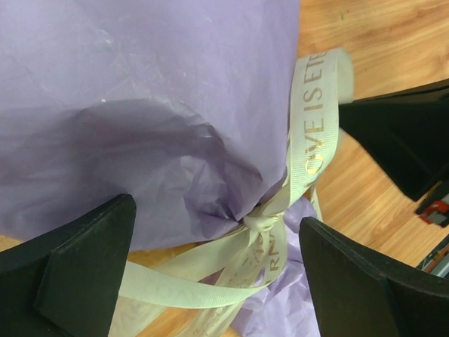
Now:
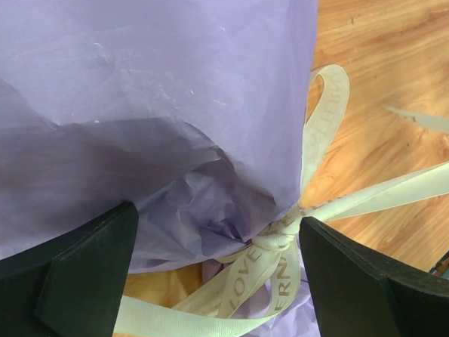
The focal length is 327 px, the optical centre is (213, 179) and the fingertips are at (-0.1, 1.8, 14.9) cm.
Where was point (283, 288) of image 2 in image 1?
[273, 263]
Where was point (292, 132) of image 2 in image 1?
[275, 113]
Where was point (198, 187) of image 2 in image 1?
[193, 169]
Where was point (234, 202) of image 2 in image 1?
[225, 182]
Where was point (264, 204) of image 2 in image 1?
[252, 180]
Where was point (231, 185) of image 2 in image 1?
[221, 165]
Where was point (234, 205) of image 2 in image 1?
[225, 185]
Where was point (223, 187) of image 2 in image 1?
[215, 168]
